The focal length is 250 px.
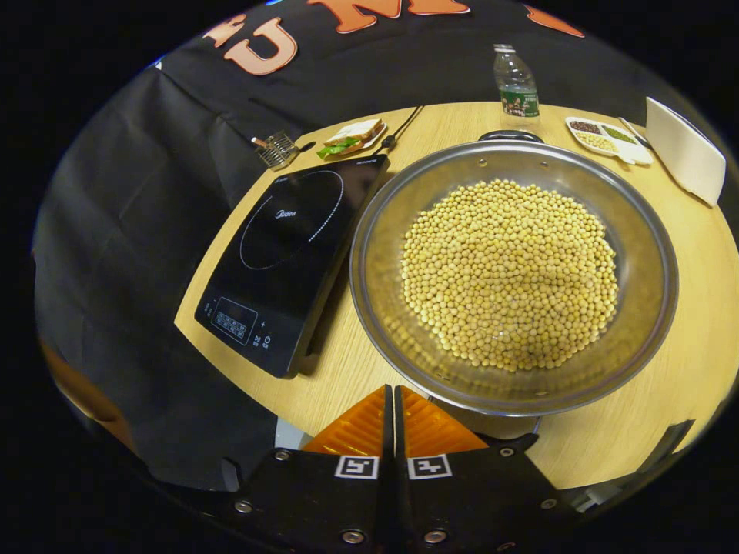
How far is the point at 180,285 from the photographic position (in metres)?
0.77

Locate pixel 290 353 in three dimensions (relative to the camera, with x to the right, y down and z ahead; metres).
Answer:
(-0.079, 0.084, 0.233)

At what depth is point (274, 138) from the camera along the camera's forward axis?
58.6 centimetres

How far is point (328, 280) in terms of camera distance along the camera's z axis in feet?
0.88

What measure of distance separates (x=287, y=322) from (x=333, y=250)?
0.334 feet

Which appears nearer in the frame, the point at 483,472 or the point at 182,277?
the point at 483,472

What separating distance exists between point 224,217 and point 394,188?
962mm

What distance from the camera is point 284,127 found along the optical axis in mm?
686

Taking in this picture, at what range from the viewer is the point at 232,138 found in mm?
735

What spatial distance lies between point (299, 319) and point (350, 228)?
0.427 feet

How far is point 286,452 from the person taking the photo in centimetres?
6.1

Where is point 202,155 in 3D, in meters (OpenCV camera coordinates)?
(-0.722, -0.617, 0.791)

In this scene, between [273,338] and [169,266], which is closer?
[273,338]

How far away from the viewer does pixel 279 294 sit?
0.29m

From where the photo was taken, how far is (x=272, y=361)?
23.7cm

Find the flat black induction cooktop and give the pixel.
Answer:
[289,254]

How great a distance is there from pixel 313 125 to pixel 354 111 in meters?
0.15

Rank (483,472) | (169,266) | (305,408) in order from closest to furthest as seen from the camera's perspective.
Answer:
(483,472) < (305,408) < (169,266)

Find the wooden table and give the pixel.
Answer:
[673, 400]
